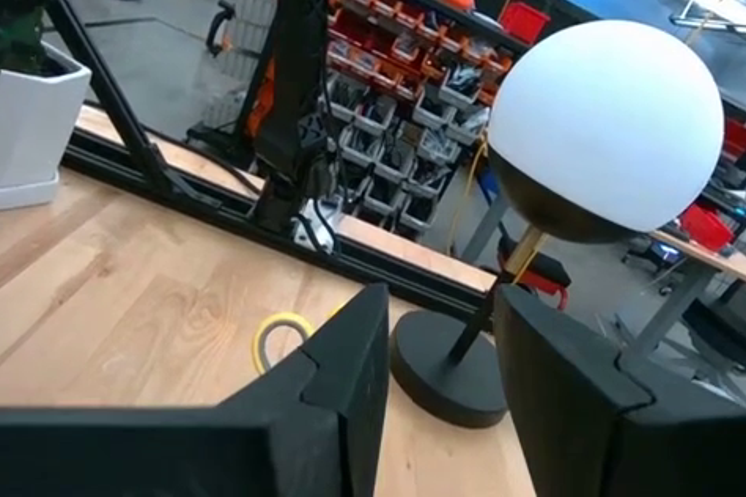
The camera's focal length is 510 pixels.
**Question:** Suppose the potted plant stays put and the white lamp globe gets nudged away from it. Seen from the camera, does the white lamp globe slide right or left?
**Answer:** right

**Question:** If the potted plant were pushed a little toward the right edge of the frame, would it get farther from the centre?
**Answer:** no

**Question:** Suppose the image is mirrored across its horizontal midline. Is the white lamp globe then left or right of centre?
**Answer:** right

